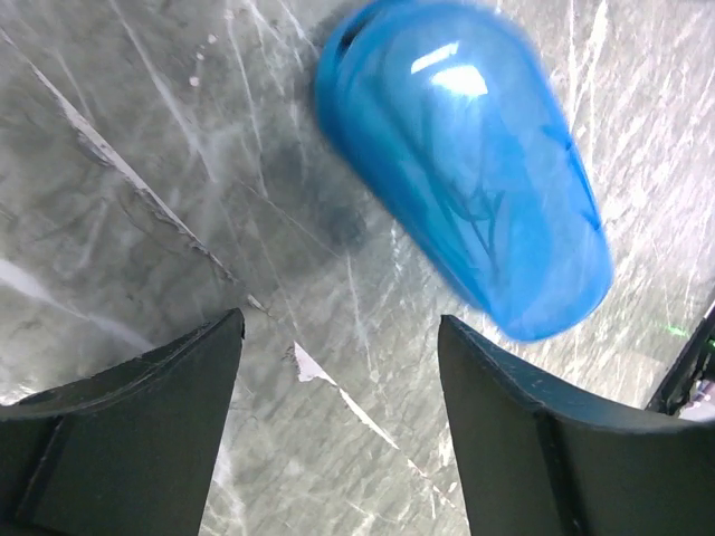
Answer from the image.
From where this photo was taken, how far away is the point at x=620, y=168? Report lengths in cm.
Approximately 29.1 cm.
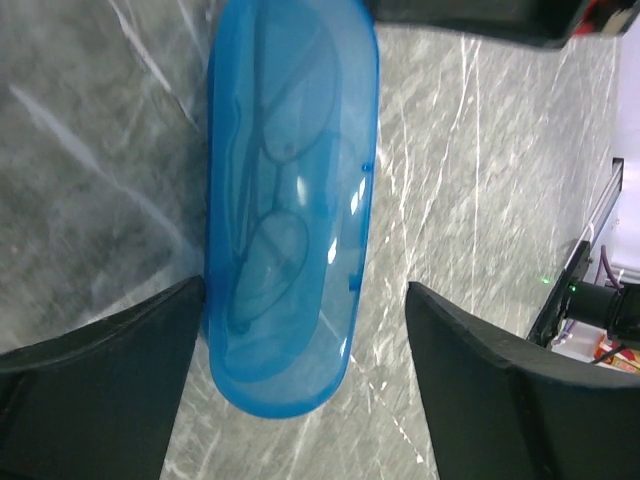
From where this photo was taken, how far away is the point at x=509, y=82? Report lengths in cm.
Approximately 33.6 cm.
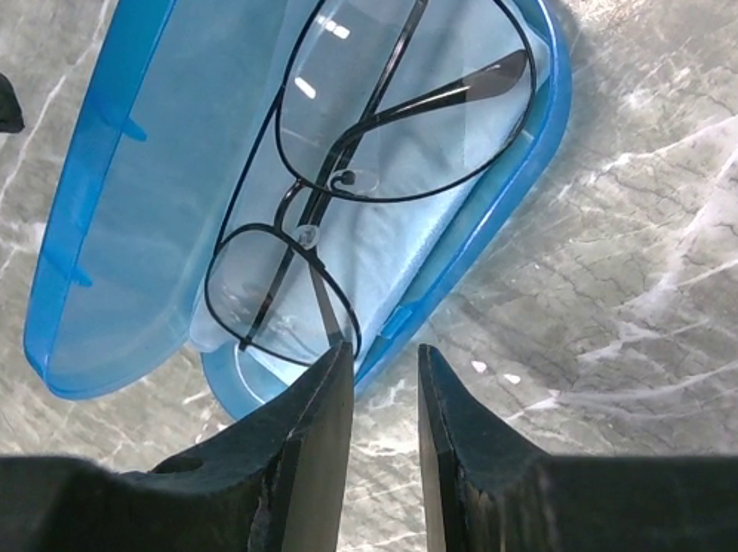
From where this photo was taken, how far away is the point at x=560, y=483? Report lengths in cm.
Approximately 3.2 cm.
